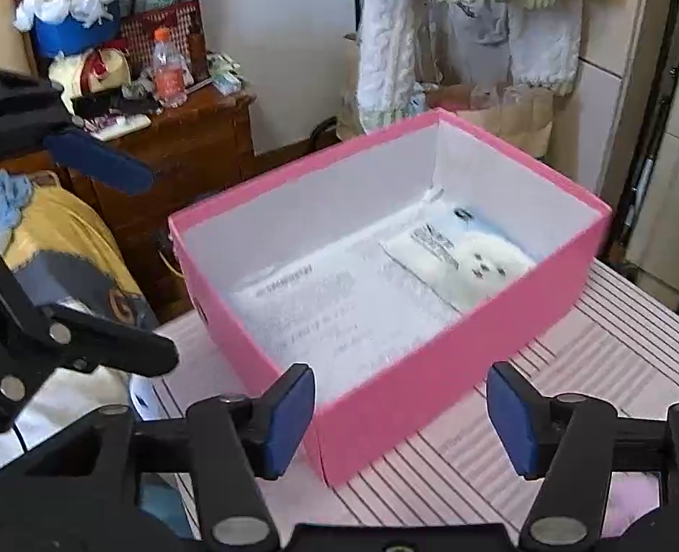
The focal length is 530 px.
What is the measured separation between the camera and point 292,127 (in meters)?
1.674

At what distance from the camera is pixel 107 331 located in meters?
0.164

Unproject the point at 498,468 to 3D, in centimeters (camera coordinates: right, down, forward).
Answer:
(11.0, 13.8, 35.3)

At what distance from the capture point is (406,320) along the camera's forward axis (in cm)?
45.2

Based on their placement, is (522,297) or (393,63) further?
(393,63)

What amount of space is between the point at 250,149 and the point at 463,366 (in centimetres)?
98.5

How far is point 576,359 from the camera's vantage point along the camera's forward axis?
415 millimetres

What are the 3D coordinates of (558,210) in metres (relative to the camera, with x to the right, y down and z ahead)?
(0.185, -0.056, 0.428)

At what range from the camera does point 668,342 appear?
416 millimetres

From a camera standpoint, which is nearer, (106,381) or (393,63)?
(106,381)

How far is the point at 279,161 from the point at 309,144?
11.5cm

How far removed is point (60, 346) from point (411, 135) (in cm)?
41.1

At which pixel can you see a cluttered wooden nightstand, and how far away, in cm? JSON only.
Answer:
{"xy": [182, 145], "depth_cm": 111.3}

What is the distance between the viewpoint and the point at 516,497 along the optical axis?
334mm

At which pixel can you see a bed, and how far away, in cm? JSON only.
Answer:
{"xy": [43, 260], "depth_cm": 85.6}

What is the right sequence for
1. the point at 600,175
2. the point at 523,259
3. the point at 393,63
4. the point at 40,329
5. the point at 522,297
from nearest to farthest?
1. the point at 40,329
2. the point at 522,297
3. the point at 523,259
4. the point at 393,63
5. the point at 600,175

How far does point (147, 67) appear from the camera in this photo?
1.139 metres

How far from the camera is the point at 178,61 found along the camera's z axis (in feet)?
3.464

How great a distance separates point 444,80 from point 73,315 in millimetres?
1622
